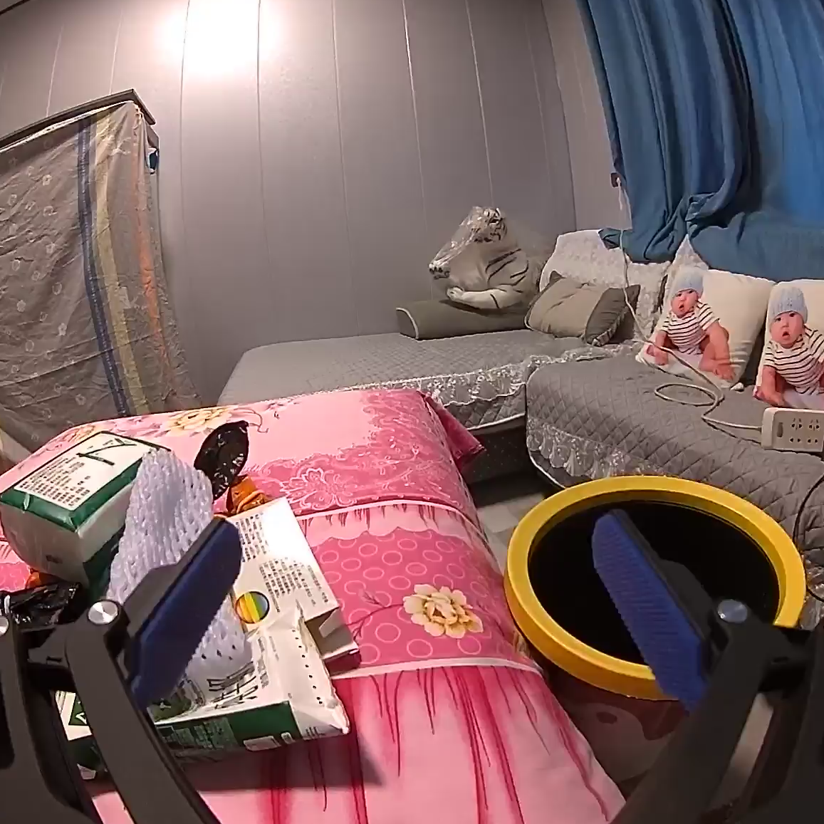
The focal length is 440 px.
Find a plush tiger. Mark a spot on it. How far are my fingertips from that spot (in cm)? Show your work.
Where the fingertips would meet: at (419, 518), depth ~ 12.9 cm
Plush tiger: at (488, 273), depth ~ 206.8 cm
Ahead = object depth - fingertip depth = 206.8 - 12.9 = 193.9 cm
Right of the fingertips ~ 35.4 cm
Down from the fingertips ~ -64.0 cm
Total distance = sqrt(ahead**2 + right**2 + down**2) = sqrt(193.9**2 + 35.4**2 + (-64.0)**2) = 207.2 cm
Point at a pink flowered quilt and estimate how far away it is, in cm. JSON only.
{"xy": [461, 743], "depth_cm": 15.9}
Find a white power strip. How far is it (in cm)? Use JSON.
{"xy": [785, 428], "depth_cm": 60.1}
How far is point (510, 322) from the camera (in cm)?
205.1
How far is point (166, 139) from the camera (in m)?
1.612
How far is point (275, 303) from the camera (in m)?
2.022
